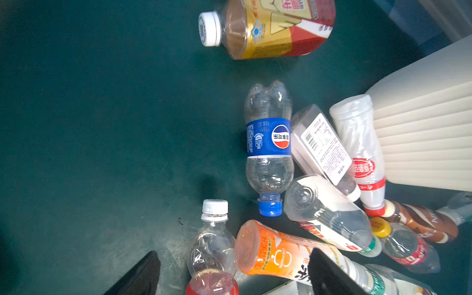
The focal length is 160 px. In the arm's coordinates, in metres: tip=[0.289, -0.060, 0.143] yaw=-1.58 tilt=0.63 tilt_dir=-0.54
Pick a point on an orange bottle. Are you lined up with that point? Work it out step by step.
Orange bottle: pixel (271, 252)
Going straight down, the gripper lands at: (195, 209)
Error right in the picture ≈ 0.075 m
Error up in the picture ≈ -0.039 m
Picture right, in the arm's axes = (cos(yaw), sin(yaw)) = (cos(-1.58), sin(-1.58)) = (-0.009, -1.000)
Picture up, in the arm's axes = (-sin(yaw), cos(yaw)) = (1.000, -0.009)
Move = error right × picture right + error up × picture up = 0.075 × (-0.009, -1.000) + (-0.039) × (1.000, -0.009) = (-0.040, -0.075) m
Goal = tip + move = (0.289, -0.060) + (-0.040, -0.075) = (0.249, -0.135) m
Length of the move = √((-0.040)² + (-0.075)²) = 0.085 m
Lined up (within 0.02 m)? 0.085 ≥ 0.02, so no
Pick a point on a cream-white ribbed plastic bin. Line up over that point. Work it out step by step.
Cream-white ribbed plastic bin: pixel (421, 97)
Going straight down, the gripper lands at: (195, 209)
Error right in the picture ≈ 0.305 m
Error up in the picture ≈ 0.145 m
Picture right, in the arm's axes = (cos(yaw), sin(yaw)) = (cos(-1.58), sin(-1.58)) = (-0.009, -1.000)
Picture up, in the arm's axes = (-sin(yaw), cos(yaw)) = (1.000, -0.009)
Move = error right × picture right + error up × picture up = 0.305 × (-0.009, -1.000) + 0.145 × (1.000, -0.009) = (0.142, -0.306) m
Goal = tip + move = (0.289, -0.060) + (0.142, -0.306) = (0.431, -0.366) m
Length of the move = √(0.142² + (-0.306)²) = 0.337 m
Already lined up (within 0.02 m)? 0.337 ≥ 0.02, so no
